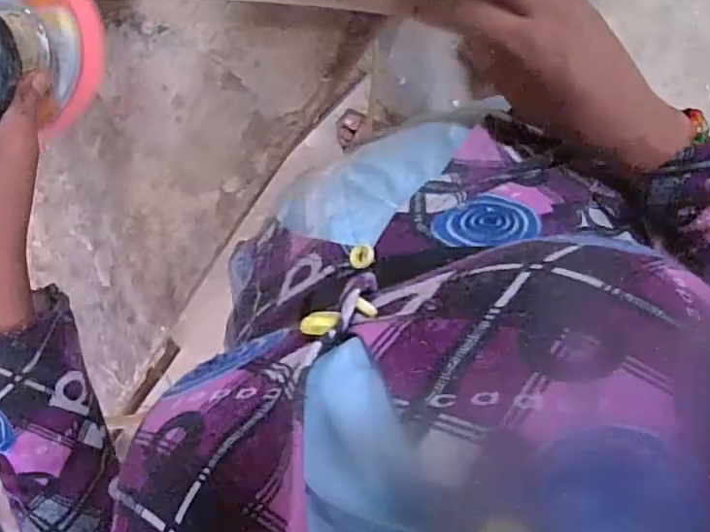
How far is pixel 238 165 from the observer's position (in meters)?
0.424

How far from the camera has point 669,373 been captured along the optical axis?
0.145m

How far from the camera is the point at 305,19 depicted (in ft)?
1.211

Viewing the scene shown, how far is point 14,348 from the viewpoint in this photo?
256 millimetres

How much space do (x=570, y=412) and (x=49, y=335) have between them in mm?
247

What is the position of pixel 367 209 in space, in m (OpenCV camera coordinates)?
(0.006, -0.029, 0.305)

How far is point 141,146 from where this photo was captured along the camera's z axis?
43.2cm

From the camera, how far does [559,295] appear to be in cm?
16.8

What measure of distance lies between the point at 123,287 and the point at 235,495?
1.224 ft

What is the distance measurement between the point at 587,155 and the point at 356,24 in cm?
16.7

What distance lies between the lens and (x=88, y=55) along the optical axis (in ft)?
1.047

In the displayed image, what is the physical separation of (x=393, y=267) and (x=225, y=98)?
0.674 feet

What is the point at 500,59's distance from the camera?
29.6 cm

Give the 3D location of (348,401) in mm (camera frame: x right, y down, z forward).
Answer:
(-2, 38, 167)

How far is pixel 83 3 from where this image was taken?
30.9 cm

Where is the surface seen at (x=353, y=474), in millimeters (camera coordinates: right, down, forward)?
(-1, 56, 154)
